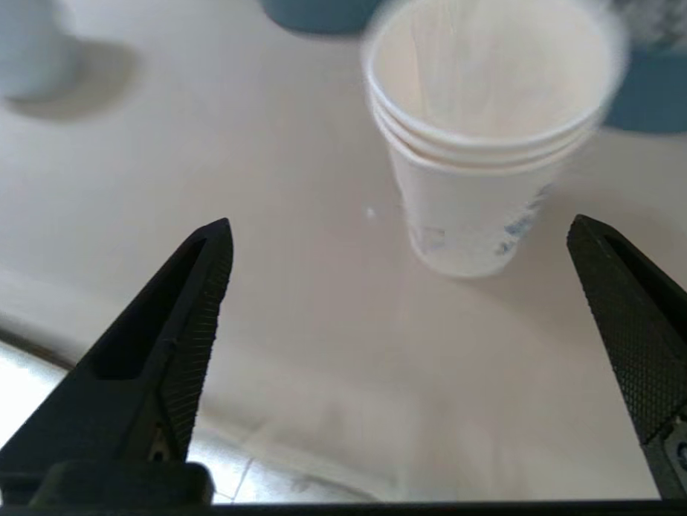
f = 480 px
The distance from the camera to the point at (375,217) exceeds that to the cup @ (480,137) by 0.097 metres.
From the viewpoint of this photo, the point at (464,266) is 0.223 metres away.
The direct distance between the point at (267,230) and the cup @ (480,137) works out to 0.137 metres.
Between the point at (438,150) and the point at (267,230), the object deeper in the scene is the point at (267,230).
